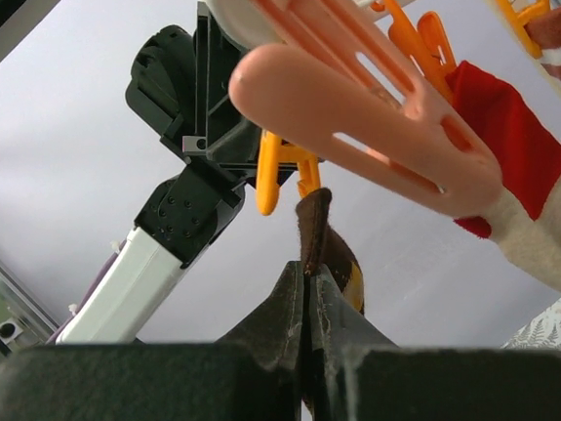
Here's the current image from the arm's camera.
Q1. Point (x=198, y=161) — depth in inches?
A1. 12.9 in.

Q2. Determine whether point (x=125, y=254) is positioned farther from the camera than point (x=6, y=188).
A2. No.

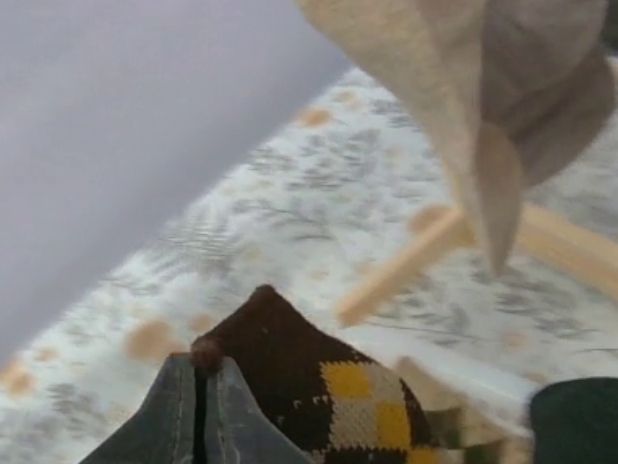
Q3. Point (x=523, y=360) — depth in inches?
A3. 18.6 in.

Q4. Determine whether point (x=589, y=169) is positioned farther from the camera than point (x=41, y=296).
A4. No.

